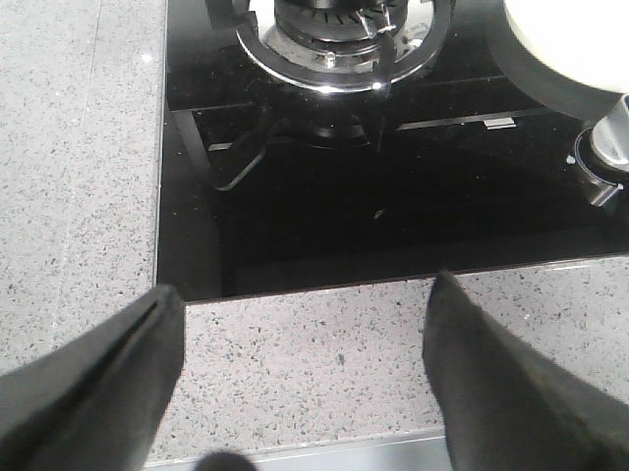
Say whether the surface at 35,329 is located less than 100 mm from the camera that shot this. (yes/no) No.
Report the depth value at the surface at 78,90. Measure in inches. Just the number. 15.1
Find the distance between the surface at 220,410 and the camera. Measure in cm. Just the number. 26.6
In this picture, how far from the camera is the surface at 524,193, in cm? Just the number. 32.3
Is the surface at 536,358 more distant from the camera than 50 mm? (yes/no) Yes.
